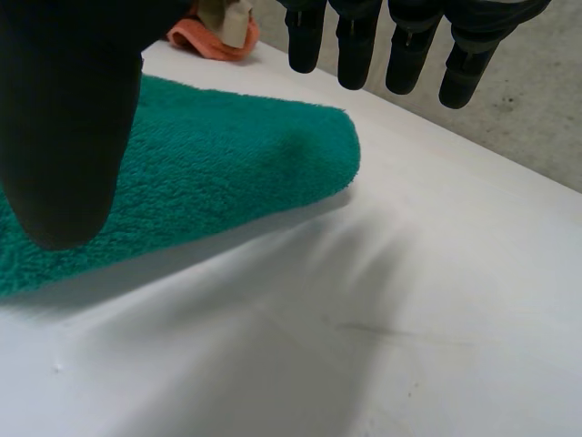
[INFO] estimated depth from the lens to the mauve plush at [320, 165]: Not found.
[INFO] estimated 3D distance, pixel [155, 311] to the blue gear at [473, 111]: Not in this picture.
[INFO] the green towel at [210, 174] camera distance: 16.9 centimeters.
